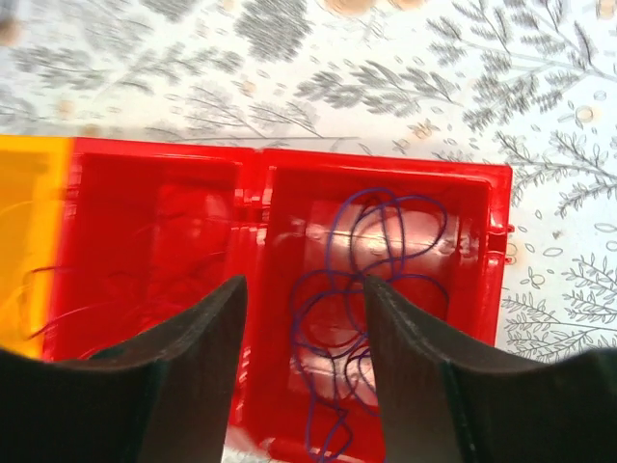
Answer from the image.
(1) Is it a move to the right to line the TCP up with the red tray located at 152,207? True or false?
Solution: False
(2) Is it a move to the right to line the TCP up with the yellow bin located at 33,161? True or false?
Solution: False
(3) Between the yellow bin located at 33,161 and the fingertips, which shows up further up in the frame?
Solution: The yellow bin located at 33,161 is further up in the frame.
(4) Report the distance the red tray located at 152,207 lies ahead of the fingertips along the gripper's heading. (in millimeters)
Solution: Looks like 116 mm.
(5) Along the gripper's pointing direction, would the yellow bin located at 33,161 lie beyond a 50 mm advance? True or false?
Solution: True
